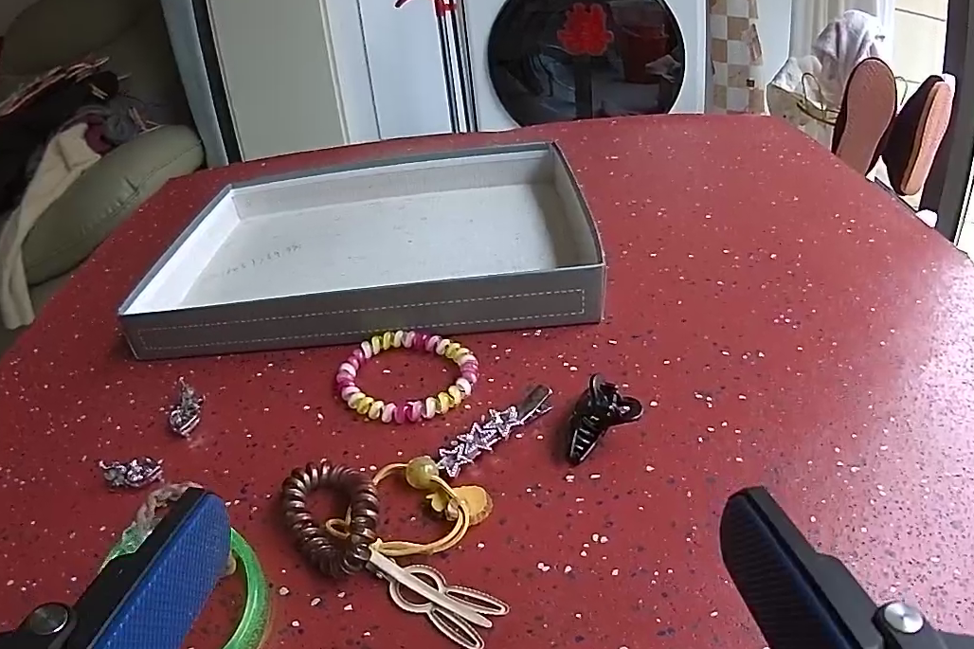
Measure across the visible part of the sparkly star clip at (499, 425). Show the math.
Physical size ≈ 6.2 cm
Endpoints: (437, 468), (551, 389)
Size in the image = √((551 − 437)² + (468 − 389)²) = 139 px
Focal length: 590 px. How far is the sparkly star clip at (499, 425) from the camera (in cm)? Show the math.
Distance = focal length × physical size ÷ size in the image = 590 × 6.2 ÷ 139 = 26.3 cm
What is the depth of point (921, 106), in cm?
75.2
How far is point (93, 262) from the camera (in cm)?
48.1
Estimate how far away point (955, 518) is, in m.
0.175
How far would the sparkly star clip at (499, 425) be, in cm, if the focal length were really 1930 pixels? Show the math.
Distance = focal length × physical size ÷ size in the image = 1930 × 6.2 ÷ 139 = 86.1 cm
